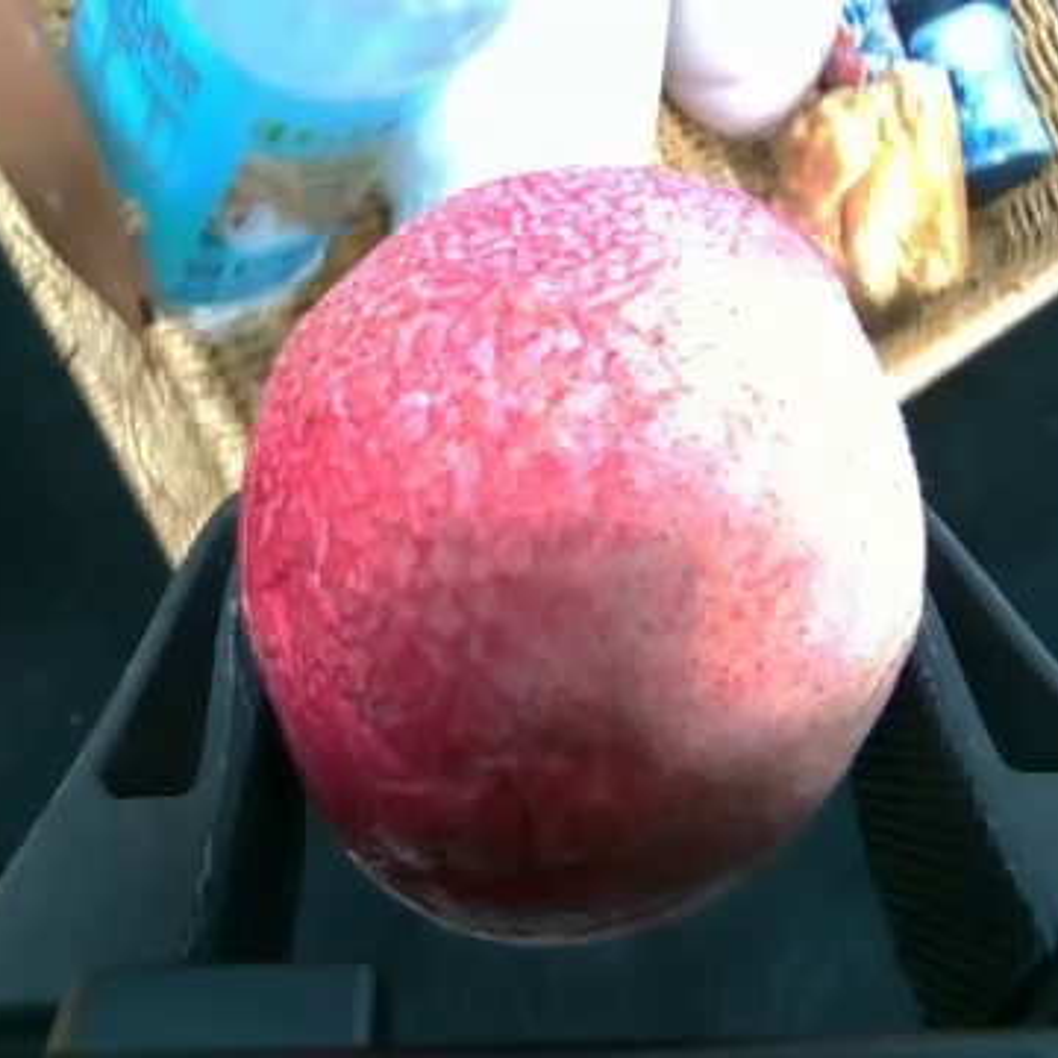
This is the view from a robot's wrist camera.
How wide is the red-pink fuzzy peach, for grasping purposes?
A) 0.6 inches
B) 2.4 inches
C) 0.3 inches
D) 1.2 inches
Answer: B
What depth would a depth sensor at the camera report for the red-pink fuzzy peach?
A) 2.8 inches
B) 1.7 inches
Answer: A
